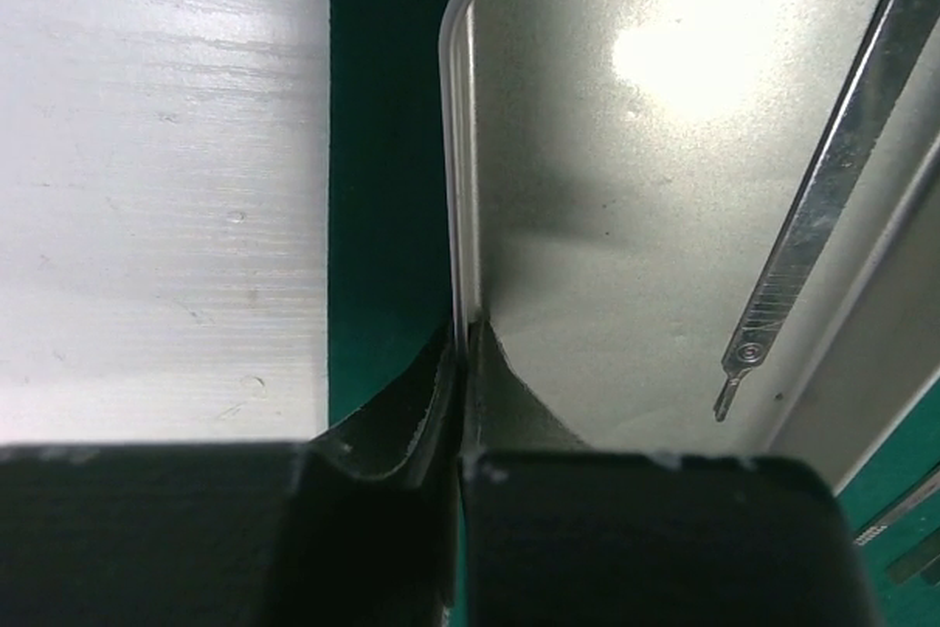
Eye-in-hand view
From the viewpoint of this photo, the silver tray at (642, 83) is 106 mm away.
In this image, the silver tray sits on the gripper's right.
